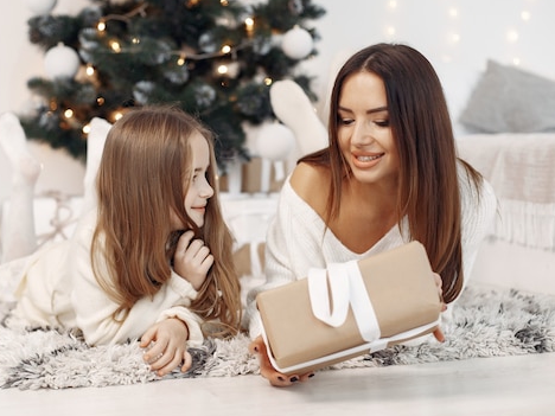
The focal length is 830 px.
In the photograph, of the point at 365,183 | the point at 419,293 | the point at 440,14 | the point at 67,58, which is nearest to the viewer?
the point at 419,293

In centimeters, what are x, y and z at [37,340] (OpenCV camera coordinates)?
(-46, 25, 160)

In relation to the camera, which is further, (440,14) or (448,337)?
(440,14)

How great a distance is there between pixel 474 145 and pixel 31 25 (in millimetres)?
1564

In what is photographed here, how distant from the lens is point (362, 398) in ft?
4.16

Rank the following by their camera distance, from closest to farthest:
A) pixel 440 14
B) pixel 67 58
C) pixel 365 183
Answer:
1. pixel 365 183
2. pixel 67 58
3. pixel 440 14

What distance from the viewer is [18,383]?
1.36 metres

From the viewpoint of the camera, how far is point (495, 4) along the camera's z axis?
3895 millimetres

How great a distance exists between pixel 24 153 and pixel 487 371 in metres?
1.37

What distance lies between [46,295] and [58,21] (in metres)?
1.38

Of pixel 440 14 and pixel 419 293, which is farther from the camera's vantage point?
pixel 440 14

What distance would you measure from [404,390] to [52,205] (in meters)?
1.87

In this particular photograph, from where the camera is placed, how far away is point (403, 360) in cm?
151

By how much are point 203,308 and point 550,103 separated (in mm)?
1823

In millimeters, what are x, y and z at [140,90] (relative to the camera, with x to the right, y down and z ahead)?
(-450, -386, 2737)

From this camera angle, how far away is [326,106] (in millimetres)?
2521

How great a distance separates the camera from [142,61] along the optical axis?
273 cm

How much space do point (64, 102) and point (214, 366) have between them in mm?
1737

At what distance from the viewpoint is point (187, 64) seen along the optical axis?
3.03 m

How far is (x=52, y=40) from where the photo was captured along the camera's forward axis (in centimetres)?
291

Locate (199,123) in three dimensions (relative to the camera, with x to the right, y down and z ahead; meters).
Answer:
(-0.15, -0.17, 1.66)

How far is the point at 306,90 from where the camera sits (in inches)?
118

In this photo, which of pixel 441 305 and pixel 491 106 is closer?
pixel 441 305
